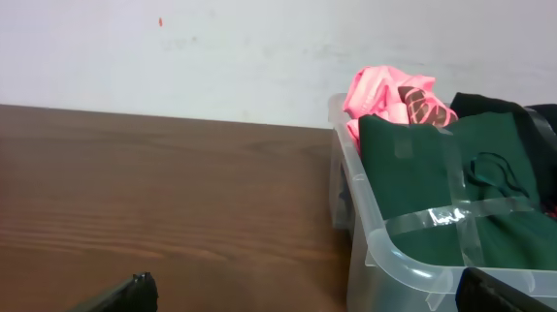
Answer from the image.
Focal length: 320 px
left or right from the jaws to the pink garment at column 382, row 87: right
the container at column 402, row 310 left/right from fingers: 5.8 cm to the right
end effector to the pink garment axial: 26.1 cm
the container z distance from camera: 17.6 cm
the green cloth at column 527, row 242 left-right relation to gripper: right
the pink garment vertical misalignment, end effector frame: 1.1 cm up
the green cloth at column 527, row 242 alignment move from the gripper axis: 14.2 cm to the right, 5.0 cm down
